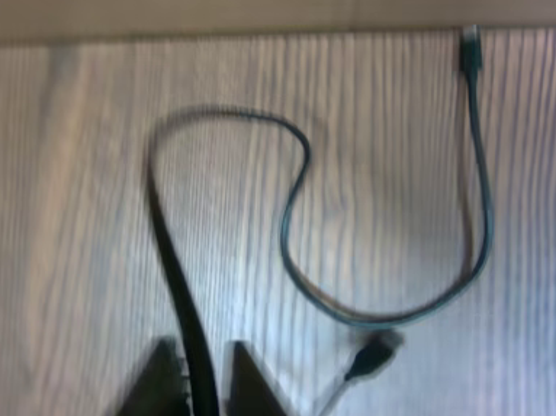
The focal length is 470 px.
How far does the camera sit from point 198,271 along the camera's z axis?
1.083 feet

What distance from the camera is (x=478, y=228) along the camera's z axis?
0.311 m

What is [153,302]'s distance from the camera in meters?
0.334

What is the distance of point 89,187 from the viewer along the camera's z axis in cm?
34.0

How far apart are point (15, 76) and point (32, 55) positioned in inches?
0.86

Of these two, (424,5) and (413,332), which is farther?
(413,332)

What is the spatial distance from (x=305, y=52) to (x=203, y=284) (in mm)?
175

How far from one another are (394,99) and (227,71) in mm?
114

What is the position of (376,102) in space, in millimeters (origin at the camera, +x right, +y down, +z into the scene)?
(63, -70, 317)

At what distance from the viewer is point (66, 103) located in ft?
1.124

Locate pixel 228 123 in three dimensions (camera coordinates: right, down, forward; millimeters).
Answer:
(-36, -59, 328)

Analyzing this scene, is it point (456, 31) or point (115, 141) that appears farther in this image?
point (115, 141)

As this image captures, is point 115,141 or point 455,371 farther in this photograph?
point 115,141

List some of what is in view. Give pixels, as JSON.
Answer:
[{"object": "separate cable", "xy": [375, 354]}]

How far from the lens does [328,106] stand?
32.1 centimetres

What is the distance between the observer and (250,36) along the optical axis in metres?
0.326

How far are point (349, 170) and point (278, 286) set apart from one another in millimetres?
91

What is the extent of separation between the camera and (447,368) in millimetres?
312
